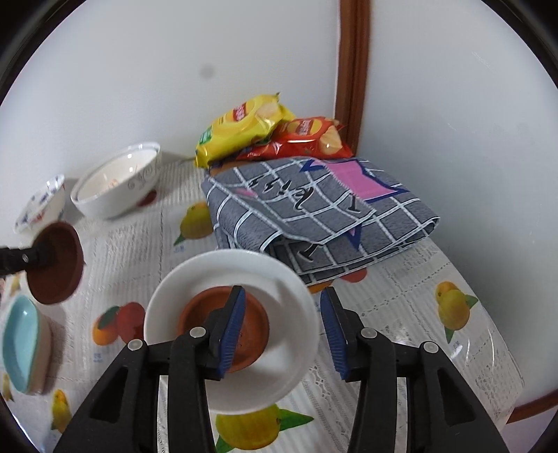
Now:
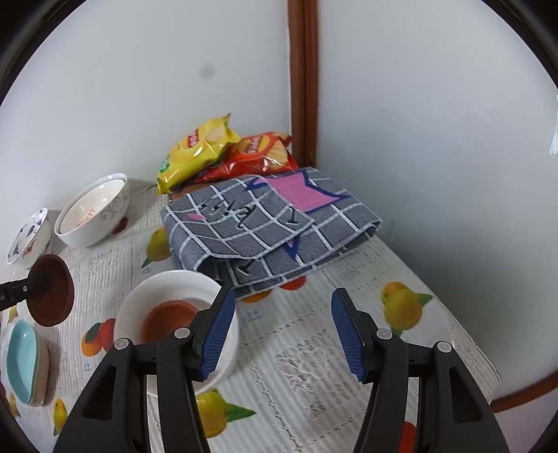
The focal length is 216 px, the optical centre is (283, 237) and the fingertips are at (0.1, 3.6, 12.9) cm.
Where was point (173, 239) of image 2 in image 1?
[222, 214]
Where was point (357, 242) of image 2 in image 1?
[415, 237]
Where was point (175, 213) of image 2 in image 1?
[223, 186]
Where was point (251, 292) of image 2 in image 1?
[311, 281]
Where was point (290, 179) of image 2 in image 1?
[346, 166]
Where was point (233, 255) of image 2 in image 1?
[302, 237]
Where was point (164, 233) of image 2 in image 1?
[203, 208]
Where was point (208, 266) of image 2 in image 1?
[268, 248]
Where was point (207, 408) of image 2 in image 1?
[254, 416]
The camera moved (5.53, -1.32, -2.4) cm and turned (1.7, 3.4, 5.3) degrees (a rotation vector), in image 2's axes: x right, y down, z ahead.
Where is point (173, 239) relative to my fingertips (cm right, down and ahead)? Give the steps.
In image 1: (222, 214)
Lens distortion: too large to triangulate
Depth by eye: about 22.9 cm
Right of the camera: about -12.9 cm
Down from the camera: about 0.2 cm
From the fingertips = (right, down, depth) - fingertips = (-12.9, 0.2, 22.9) - (0.1, 3.6, 12.9) = (-13.0, -3.4, 10.0) cm
Would the fingertips close on that exact spot? no
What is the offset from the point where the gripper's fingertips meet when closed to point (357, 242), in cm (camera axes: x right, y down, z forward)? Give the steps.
In image 1: (415, 237)
Lens distortion: too large to triangulate
Depth by eye: about 26.2 cm
Right of the camera: about 9.4 cm
Down from the camera: about 0.6 cm
From the fingertips = (right, down, depth) - fingertips = (9.4, 0.6, 26.2) - (0.1, 3.6, 12.9) = (9.3, -3.0, 13.3) cm
Would the fingertips close on that exact spot? no
